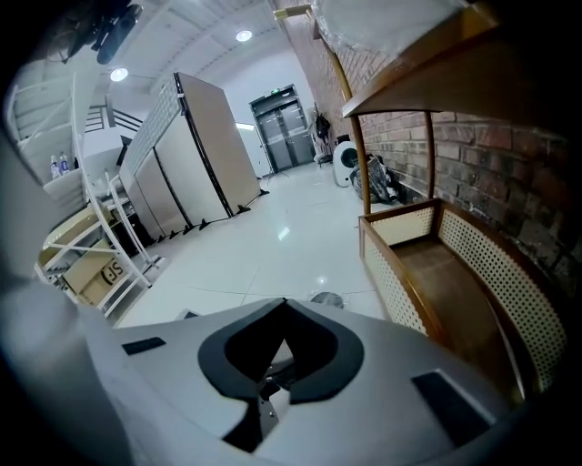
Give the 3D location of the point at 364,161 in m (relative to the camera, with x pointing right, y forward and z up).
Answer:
(0.185, 0.280, 0.163)

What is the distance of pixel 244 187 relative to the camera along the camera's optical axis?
1.713 meters

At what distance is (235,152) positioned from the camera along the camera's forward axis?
1.614 meters

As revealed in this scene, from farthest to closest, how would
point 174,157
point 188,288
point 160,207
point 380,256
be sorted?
point 160,207
point 174,157
point 188,288
point 380,256

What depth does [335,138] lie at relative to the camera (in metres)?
2.471

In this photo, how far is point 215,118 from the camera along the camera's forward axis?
1.260 meters

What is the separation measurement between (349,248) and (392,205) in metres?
0.455

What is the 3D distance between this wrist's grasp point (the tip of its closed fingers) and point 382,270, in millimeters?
274

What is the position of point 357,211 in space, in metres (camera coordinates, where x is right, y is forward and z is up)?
(0.424, 0.751, 0.111)

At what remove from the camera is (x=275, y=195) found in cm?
183.6

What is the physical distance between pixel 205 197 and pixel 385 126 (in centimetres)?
173.8

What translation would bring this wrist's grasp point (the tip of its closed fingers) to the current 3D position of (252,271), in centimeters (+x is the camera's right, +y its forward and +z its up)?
(-14.3, 48.4, -13.2)

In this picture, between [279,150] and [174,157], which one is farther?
[279,150]

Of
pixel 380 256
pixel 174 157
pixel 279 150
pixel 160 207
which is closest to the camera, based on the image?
pixel 380 256

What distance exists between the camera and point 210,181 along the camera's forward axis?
4.177 ft

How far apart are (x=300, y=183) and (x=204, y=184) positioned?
1336 mm

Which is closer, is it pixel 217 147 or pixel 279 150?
pixel 217 147

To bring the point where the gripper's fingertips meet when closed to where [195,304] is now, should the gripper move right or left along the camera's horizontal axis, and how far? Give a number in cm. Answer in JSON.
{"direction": "left", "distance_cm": 38.3}

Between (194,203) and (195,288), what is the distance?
1.342m

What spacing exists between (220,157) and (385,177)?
61.08 inches

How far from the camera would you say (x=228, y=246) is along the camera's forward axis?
2.941 ft

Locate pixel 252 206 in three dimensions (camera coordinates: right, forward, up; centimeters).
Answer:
(-42.7, 170.0, 30.7)

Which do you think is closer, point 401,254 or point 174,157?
point 401,254

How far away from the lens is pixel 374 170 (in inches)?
26.64

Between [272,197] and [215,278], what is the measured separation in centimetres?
136.7

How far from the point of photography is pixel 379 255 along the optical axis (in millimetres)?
267

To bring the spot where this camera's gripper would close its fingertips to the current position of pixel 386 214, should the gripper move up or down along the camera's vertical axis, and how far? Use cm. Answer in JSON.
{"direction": "up", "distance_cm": 9.7}
